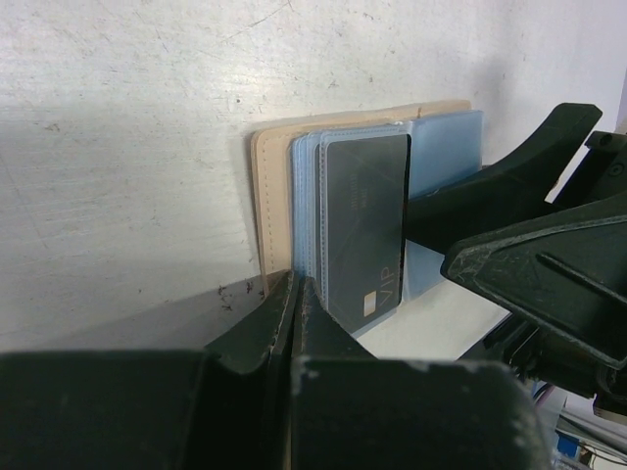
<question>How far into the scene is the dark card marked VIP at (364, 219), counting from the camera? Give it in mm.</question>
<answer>about 164 mm</answer>
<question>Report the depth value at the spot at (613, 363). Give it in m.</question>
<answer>about 0.141 m</answer>
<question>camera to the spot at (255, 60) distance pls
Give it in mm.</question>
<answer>about 125 mm</answer>
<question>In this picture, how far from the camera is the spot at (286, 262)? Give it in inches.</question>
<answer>about 5.8 in</answer>
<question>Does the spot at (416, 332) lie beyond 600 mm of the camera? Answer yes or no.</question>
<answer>no</answer>
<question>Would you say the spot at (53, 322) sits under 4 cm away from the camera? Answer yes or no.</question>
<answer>no</answer>
